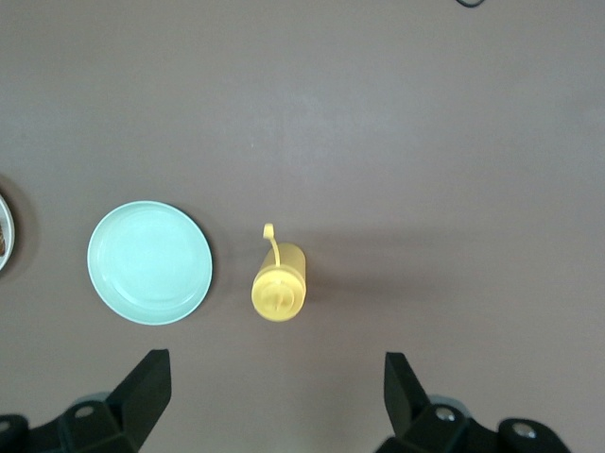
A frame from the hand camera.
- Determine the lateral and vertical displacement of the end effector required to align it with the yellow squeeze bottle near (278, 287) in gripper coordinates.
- 0.7 in left, then 1.4 in down.
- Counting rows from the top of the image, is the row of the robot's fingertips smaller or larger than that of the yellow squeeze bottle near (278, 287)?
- Larger.
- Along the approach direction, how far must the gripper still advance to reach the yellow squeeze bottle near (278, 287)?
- 9.7 in.
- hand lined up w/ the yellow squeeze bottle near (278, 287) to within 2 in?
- Yes.
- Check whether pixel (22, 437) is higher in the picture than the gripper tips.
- No.
